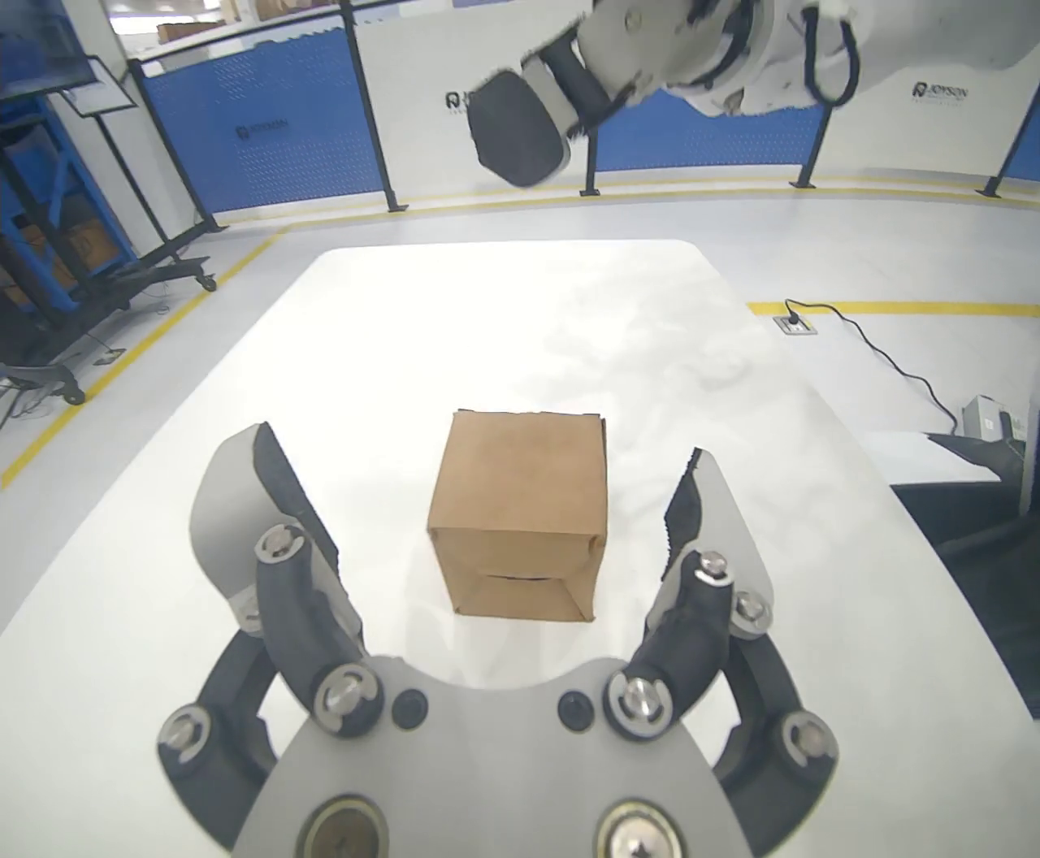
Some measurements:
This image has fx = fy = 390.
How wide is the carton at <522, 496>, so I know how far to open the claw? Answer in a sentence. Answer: I'd say 7.4 cm.
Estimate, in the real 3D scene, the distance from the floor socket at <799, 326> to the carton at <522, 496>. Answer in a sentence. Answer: It comes to 176.8 cm.
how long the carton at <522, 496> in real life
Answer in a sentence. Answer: It's 11.1 cm long.
